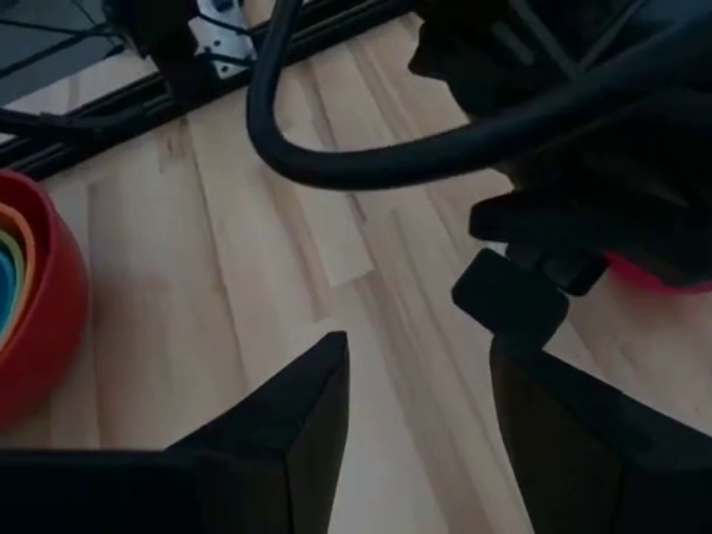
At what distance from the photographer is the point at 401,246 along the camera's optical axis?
1.412 ft

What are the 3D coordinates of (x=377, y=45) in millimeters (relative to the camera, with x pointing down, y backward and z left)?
(-261, -567, -26)

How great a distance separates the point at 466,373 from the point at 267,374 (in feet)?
0.533

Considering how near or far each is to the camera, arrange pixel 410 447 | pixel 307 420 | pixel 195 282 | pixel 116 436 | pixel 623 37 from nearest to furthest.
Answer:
pixel 307 420
pixel 623 37
pixel 410 447
pixel 116 436
pixel 195 282

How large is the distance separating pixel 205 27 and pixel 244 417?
646mm

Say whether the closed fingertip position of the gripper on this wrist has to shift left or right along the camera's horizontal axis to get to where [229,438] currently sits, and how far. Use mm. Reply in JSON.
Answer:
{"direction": "left", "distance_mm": 30}

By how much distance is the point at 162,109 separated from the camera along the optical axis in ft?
1.911

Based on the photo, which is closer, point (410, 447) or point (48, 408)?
point (410, 447)

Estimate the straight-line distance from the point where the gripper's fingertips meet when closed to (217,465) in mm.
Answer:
72

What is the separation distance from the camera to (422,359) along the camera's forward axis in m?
0.378

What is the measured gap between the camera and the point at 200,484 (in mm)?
38

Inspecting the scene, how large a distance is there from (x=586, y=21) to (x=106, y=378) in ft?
1.495

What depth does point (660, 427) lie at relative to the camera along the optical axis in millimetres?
63

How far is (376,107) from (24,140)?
1.444ft

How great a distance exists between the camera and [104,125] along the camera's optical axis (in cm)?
57.6

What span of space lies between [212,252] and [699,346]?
41.7 cm

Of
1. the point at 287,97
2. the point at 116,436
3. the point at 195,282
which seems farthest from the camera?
the point at 287,97

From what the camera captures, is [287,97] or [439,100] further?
[287,97]

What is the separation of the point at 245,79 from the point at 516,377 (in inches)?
22.62

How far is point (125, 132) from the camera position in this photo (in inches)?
23.12

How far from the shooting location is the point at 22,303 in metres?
0.367

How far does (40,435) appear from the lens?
43.0 centimetres

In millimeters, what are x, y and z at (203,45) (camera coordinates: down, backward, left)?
(-266, -583, 182)

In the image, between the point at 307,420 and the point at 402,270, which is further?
the point at 402,270

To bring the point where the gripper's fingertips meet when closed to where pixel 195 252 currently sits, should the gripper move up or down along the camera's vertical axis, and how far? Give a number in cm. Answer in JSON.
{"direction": "up", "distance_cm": 3.3}

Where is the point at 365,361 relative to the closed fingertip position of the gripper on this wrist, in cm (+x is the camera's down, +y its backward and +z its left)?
(5.7, -28.1, 0.6)

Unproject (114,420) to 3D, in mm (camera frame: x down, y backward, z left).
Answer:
(132, -419, 207)
